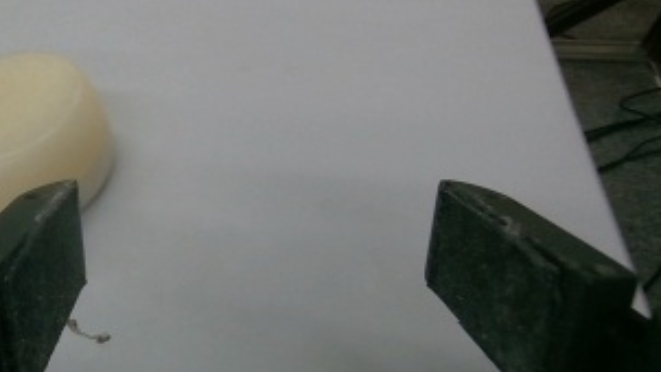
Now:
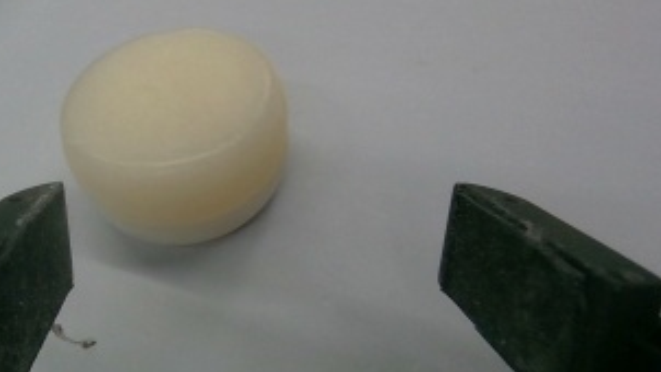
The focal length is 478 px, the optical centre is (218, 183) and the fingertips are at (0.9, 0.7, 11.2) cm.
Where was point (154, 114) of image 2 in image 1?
out of view
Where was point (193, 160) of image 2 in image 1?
[4, 159]
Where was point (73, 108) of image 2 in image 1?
out of view
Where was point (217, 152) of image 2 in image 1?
[25, 150]
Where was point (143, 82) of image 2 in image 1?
out of view
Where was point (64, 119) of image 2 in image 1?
out of view
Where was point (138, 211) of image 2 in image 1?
out of view
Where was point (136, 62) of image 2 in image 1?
out of view
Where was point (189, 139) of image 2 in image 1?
[2, 141]
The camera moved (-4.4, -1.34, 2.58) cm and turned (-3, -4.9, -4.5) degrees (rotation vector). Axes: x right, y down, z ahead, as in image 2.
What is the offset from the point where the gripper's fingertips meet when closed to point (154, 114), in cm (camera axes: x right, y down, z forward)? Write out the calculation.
Match in image 1: out of view, so can't triangulate
Depth ~ 12.8 cm
Right of the camera = (x - centre x) * depth / focal length = (154 - 218) * 12.8 / 478 = -1.7 cm
Down from the camera = (y - centre y) * depth / focal length = (114 - 183) * 12.8 / 478 = -1.8 cm
Offset = (right, down, depth) - fingertips = (-1.7, -1.8, 12.8) - (0.9, 0.7, 11.2) = (-2.6, -2.5, 1.6) cm
Would the fingertips close on that exact spot? no
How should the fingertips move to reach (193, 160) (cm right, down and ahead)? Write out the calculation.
Match in image 1: (4, 159)
Lens distortion: small
With the camera's turn undone = (4, 159) rotated by (3, 4.9, 4.5) degrees = (54, 120)
Disparity in x = 54 - 193 = -139 px
Pixels from centre = 54 - 218 = -164 px
Depth = (focal length * move right - pixels from centre * move ahead) / disparity = (478 * (-4.4) - (-164) * 2.58) / (-139) = (-2103.2 - (-423.12)) / (-139) = -1680.08 / (-139) = 12.1 cm
Right of the camera = (x - centre x) * depth / focal length = (193 - 218) * 12.1 / 478 = -0.6 cm
Down from the camera = (y - centre y) * depth / focal length = (160 - 183) * 12.1 / 478 = -0.6 cm
Offset = (right, down, depth) - fingertips = (-0.6, -0.6, 12.1) - (0.9, 0.7, 11.2) = (-1.5, -1.3, 0.9) cm
Would the fingertips close on that exact spot? maybe
